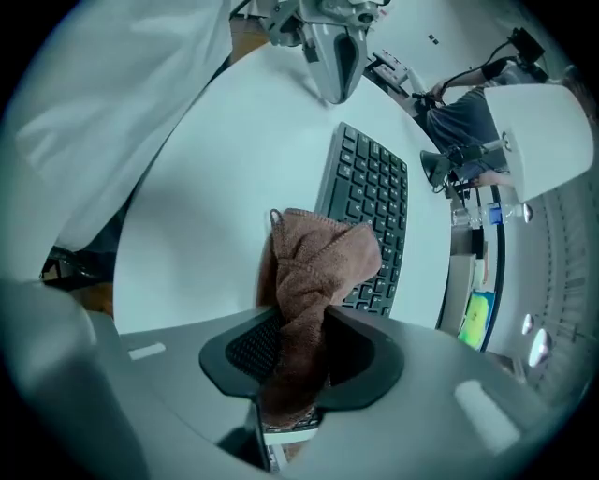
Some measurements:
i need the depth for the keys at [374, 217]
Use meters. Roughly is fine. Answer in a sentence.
Seen from the camera, the keys at [374, 217] lies at a depth of 0.15 meters.
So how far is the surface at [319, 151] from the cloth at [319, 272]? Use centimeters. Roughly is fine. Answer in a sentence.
The distance from the surface at [319, 151] to the cloth at [319, 272] is 13 centimeters.
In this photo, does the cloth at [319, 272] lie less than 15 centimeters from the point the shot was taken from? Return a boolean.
true
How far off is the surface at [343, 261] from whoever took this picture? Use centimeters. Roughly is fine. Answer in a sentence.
The distance from the camera to the surface at [343, 261] is 12 centimeters.
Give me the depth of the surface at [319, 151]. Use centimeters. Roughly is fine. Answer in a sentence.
Relative to the camera, the surface at [319, 151] sits at a depth of 15 centimeters.
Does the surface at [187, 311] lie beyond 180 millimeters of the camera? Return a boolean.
false
